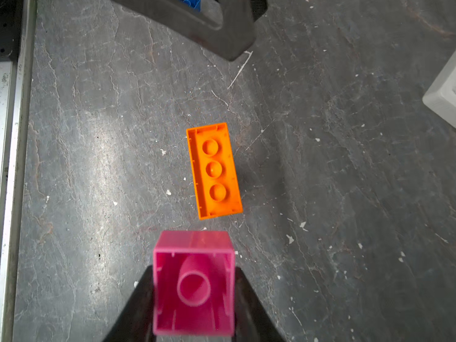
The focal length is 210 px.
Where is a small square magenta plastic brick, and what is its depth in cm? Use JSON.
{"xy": [192, 256], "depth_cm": 8.6}
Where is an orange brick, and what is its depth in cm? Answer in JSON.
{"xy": [209, 141], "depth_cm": 16.0}
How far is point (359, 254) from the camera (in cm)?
26.6
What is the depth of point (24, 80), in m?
0.306
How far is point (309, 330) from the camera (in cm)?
25.2
